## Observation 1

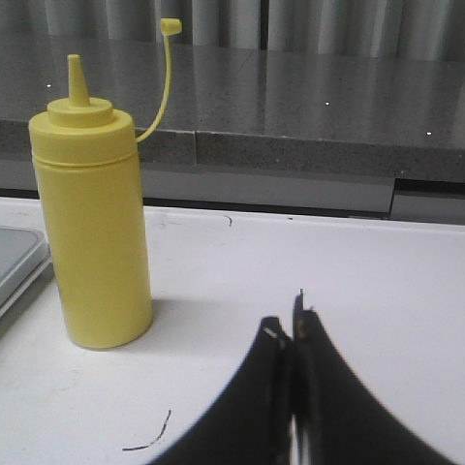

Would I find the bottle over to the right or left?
Left
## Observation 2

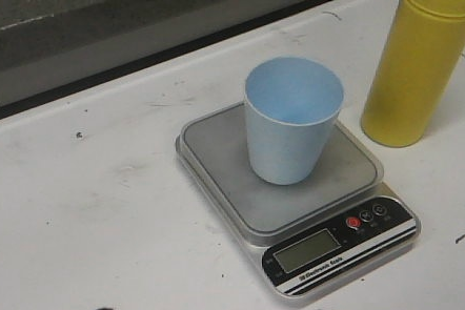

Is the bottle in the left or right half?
Right
